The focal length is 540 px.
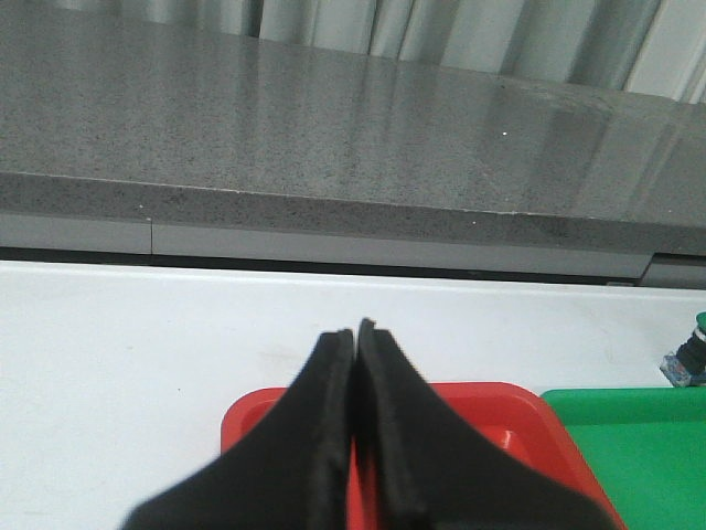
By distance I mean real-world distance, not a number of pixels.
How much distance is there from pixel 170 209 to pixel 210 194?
1.68 inches

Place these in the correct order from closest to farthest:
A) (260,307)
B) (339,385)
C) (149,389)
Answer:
(339,385)
(149,389)
(260,307)

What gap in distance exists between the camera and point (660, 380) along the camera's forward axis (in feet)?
1.774

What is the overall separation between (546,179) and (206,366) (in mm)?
469

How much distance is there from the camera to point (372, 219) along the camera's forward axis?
56.8 cm

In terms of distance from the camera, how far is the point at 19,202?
0.502m

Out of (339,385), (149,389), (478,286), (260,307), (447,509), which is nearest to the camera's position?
(447,509)

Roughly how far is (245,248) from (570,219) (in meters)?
0.360

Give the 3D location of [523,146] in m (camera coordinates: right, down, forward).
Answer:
(0.242, -0.134, 0.775)

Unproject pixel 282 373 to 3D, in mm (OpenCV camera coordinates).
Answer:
(-62, 116, 471)

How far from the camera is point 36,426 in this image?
387 millimetres

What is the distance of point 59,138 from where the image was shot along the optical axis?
0.552 metres

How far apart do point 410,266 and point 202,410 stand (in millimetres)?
294

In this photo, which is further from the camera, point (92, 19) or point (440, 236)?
point (92, 19)

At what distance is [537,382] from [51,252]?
0.492 meters

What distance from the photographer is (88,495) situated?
0.352 metres

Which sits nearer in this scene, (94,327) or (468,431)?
(468,431)

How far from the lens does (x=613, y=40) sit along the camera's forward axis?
107.0 centimetres

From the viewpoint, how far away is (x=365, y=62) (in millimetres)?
1018

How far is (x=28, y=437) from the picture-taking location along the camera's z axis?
37.9 centimetres

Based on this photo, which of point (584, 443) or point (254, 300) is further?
point (254, 300)

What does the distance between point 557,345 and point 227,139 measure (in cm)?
42.5

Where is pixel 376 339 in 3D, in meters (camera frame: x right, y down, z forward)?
(0.005, 0.021, 0.115)
